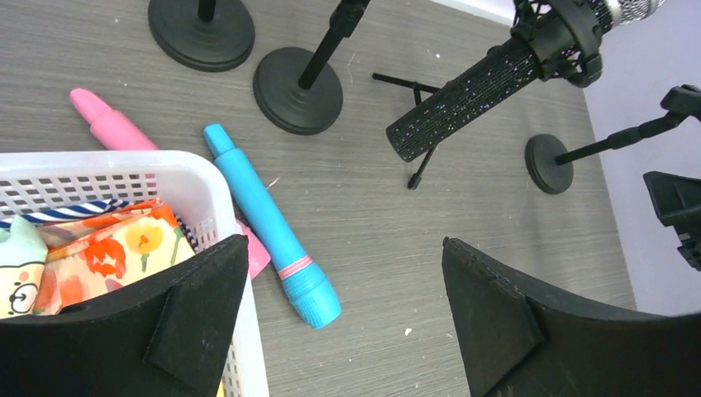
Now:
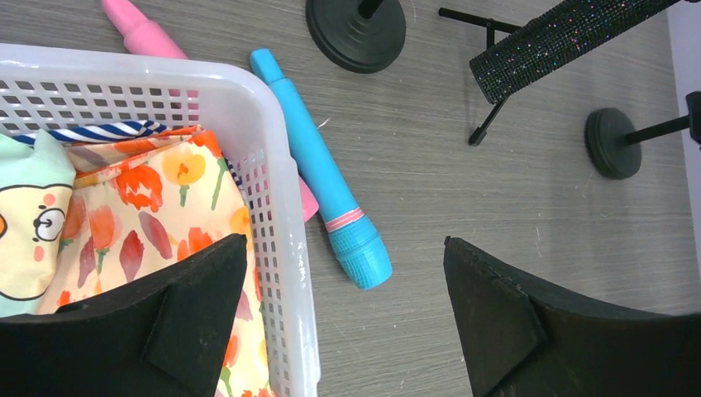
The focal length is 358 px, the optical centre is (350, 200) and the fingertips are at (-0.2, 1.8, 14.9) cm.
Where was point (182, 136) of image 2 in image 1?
[142, 210]
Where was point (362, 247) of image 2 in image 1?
[312, 290]
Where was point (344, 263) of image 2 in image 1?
[297, 306]
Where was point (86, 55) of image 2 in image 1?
[58, 155]
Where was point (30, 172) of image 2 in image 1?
[7, 254]
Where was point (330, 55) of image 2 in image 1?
[276, 122]
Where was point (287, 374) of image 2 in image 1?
out of view
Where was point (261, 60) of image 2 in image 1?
[213, 134]
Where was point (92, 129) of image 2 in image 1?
[62, 210]
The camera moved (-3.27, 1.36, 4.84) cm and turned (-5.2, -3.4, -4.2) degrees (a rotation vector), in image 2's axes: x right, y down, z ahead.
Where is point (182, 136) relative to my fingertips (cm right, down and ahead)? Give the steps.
Match in image 1: (142, 210)
Lens distortion: small
With the camera's turn undone = (142, 210) rotated by (5.2, 3.4, 4.2) degrees = (170, 164)
Disparity in y = 164 - 136 = 28 px
Pixels from centre = 164 - 200 = -36 px
Depth = (focal length × move down - pixels from centre × move ahead) / disparity = (358 × 1.36 - (-36) × 4.84) / 28 = (486.88 - (-174.24)) / 28 = 661.12 / 28 = 23.6 cm
Right of the camera = (x - centre x) × depth / focal length = (182 - 350) × 23.6 / 358 = -11.1 cm
Down from the camera = (y - centre y) × depth / focal length = (136 - 200) × 23.6 / 358 = -4.2 cm
From the fingertips = (right, down, depth) - fingertips = (-11.1, -4.2, 23.6) - (-0.2, 1.8, 14.9) = (-10.9, -6.0, 8.7) cm
If I closed now, would that point be between the fingertips? no
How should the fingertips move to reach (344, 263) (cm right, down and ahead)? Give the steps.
Match in image 1: (297, 306)
Lens distortion: small
With the camera's turn undone = (297, 306) rotated by (5.2, 3.4, 4.2) degrees = (313, 268)
Disparity in x = 313 - 344 = -31 px
Pixels from centre = 313 - 350 = -37 px
Depth = (focal length × move right - pixels from centre × move ahead) / disparity = (358 × (-3.27) - (-37) × 4.84) / (-31) = (-1170.66 - (-179.08)) / (-31) = -991.58 / (-31) = 32.0 cm
Right of the camera = (x - centre x) × depth / focal length = (344 - 350) × 32.0 / 358 = -0.5 cm
Down from the camera = (y - centre y) × depth / focal length = (263 - 200) × 32.0 / 358 = 5.6 cm
From the fingertips = (right, down, depth) - fingertips = (-0.5, 5.6, 32.0) - (-0.2, 1.8, 14.9) = (-0.3, 3.8, 17.1) cm
If I closed now, would that point be between the fingertips? no
